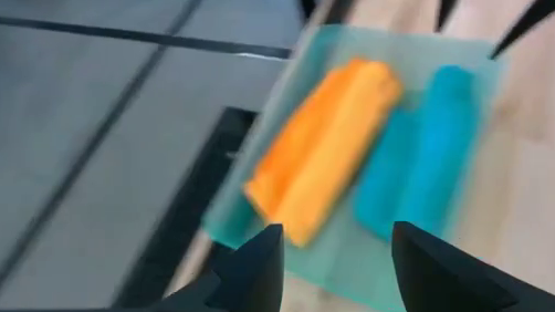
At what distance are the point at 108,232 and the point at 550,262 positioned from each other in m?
1.408

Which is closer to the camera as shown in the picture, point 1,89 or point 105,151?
point 105,151

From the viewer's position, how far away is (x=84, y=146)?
167.4 cm

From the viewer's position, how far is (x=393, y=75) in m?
0.355

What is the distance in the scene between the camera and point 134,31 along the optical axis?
205.7cm

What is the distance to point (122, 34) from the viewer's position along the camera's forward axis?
6.832 feet

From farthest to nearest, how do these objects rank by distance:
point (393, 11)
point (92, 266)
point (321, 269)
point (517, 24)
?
1. point (92, 266)
2. point (393, 11)
3. point (321, 269)
4. point (517, 24)

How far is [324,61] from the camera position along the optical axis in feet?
1.261

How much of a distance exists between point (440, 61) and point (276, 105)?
0.543 ft

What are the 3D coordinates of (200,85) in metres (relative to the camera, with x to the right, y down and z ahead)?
(-0.340, -0.312, 1.651)

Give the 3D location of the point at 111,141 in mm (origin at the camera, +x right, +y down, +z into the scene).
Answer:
(-731, -64, 1636)

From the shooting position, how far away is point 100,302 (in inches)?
48.00

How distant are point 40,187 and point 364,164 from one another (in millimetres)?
1699

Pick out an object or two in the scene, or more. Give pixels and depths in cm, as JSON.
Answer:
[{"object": "orange towel", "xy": [322, 151], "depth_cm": 32.4}]

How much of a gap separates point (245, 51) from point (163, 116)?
47.9 cm

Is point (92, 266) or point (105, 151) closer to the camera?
point (92, 266)

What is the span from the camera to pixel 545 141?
1.022 feet

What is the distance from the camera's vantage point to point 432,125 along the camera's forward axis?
0.995ft
